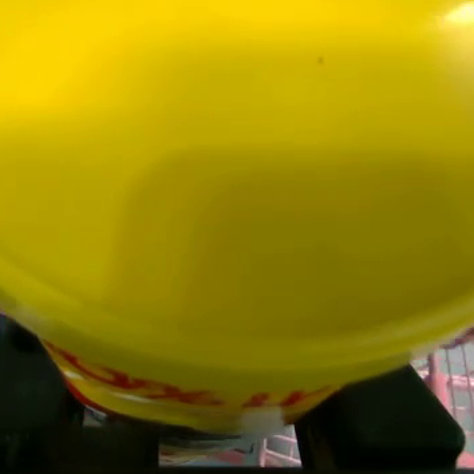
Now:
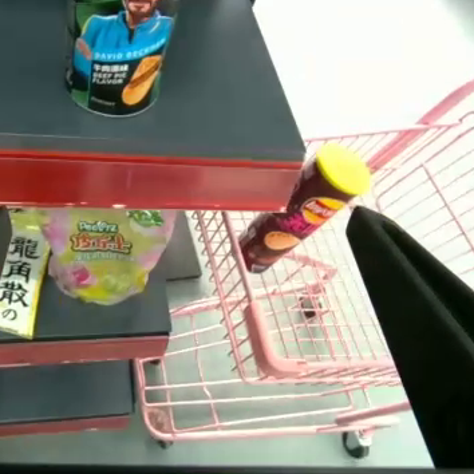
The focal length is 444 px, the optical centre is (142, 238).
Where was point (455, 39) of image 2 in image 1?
out of view
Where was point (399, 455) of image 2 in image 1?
out of view
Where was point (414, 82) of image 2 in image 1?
out of view
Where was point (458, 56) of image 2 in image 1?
out of view
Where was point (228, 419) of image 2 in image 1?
out of view
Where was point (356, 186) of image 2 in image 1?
out of view
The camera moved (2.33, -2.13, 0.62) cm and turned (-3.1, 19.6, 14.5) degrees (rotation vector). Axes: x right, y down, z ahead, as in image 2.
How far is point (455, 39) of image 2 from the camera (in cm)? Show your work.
Match in image 1: out of view, so can't triangulate
Depth ≈ 238.6 cm
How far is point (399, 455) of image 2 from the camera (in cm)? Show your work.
Match in image 1: out of view, so can't triangulate
Depth ≈ 117.6 cm
